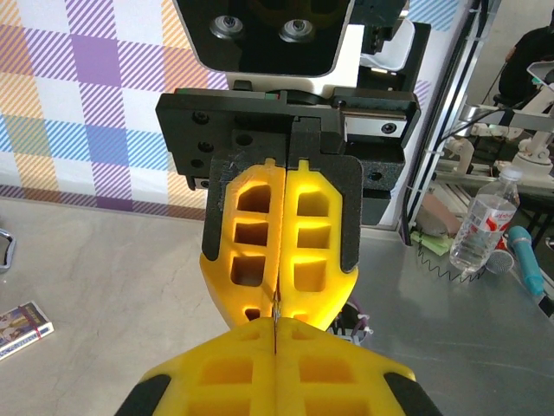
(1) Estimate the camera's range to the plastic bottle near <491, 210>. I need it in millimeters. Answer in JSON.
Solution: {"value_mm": 629}
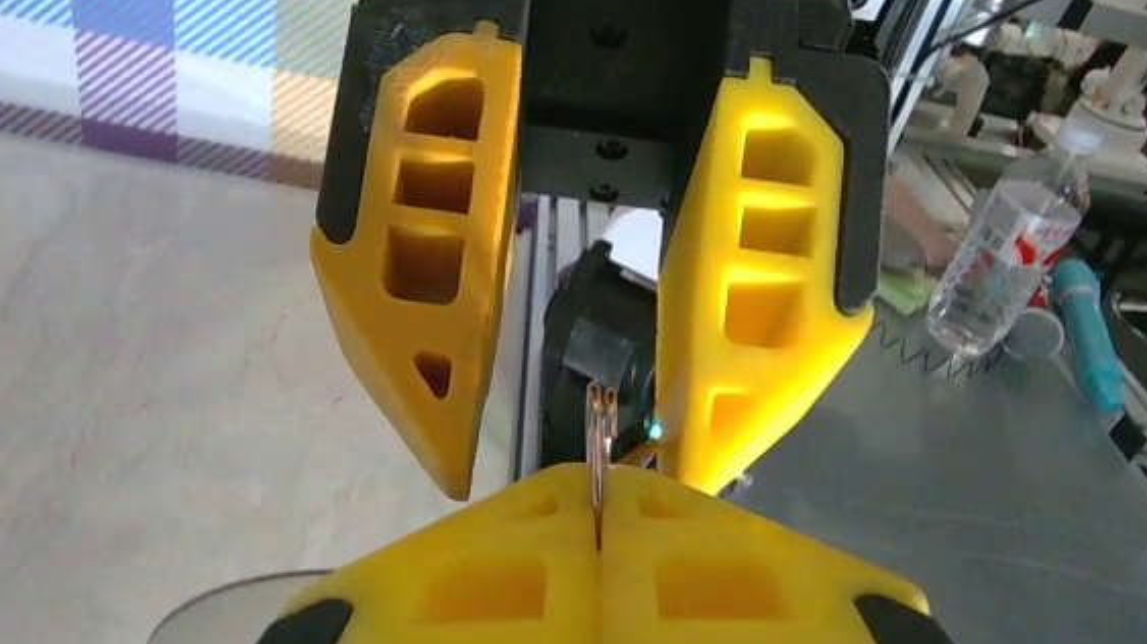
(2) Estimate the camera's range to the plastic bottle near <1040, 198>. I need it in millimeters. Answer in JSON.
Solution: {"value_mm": 661}
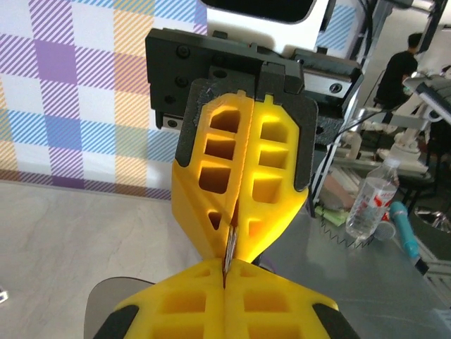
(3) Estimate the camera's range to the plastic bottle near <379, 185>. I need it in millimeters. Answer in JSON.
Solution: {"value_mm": 652}
